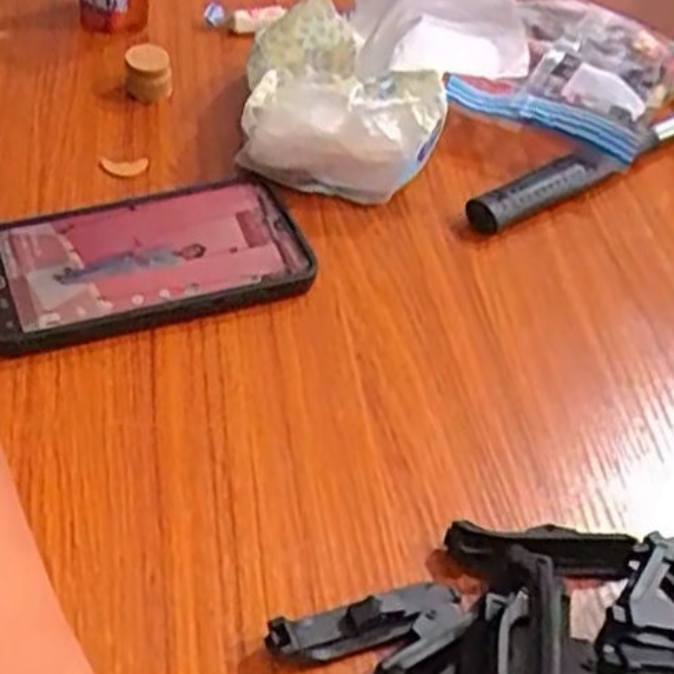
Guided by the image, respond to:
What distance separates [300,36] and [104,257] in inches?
7.05

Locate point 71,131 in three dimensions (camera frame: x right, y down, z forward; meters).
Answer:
(-0.156, -0.121, 0.553)

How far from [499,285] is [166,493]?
216mm

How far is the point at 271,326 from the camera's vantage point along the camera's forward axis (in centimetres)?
46.1

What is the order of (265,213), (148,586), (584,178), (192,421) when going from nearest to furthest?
1. (148,586)
2. (192,421)
3. (265,213)
4. (584,178)

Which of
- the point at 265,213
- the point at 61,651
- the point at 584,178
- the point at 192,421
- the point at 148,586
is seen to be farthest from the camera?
the point at 584,178

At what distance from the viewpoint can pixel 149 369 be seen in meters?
0.433

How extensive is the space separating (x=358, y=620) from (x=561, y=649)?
7.0cm

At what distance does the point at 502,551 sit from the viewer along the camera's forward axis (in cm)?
36.2

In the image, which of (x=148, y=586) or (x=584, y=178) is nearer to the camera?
(x=148, y=586)

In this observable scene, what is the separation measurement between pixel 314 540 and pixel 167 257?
168mm

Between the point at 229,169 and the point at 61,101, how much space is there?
0.405 feet

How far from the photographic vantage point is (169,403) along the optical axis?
1.378 feet

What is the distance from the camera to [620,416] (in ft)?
1.468

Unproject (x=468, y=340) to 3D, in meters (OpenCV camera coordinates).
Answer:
(0.063, 0.002, 0.473)

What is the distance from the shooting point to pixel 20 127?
552 millimetres

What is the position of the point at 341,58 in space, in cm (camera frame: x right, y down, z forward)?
(0.1, -14.7, 51.9)

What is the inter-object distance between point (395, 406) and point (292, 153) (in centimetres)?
15.4

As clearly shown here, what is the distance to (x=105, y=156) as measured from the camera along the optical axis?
20.98 inches

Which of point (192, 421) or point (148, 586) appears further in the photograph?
point (192, 421)

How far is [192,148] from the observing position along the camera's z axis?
554mm

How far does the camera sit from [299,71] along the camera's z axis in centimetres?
53.4

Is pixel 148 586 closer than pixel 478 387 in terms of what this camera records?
Yes
